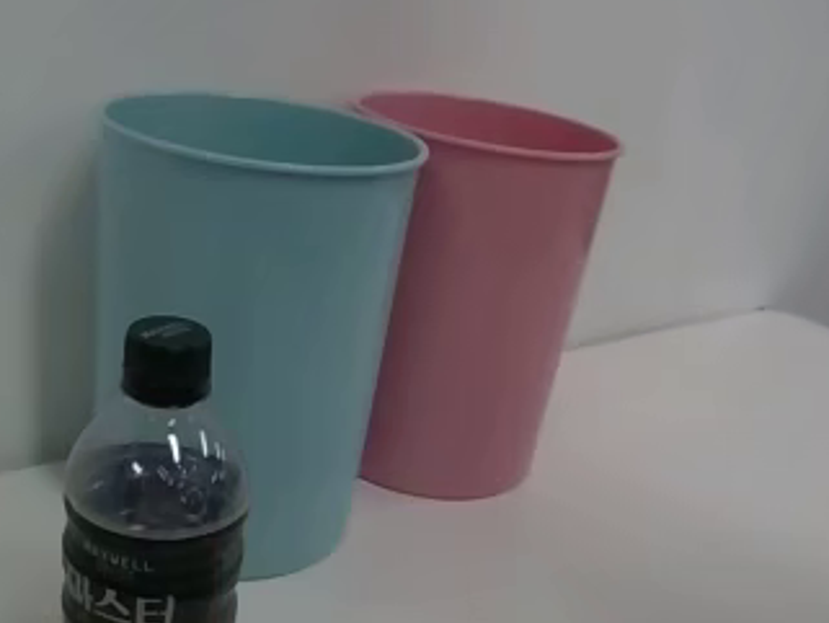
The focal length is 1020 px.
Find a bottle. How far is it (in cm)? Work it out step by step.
Pixel: (153, 557)
Edge pixels: (64, 545), (245, 551)
Apparent span = √((245 - 64)² + (551 - 545)²) = 181 px
Actual span ≈ 6.6 cm
Depth = focal length · actual span / apparent span = 1020 · 6.6 / 181 = 37.2 cm
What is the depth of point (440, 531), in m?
0.61
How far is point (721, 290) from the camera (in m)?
0.99
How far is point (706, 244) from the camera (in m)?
0.94
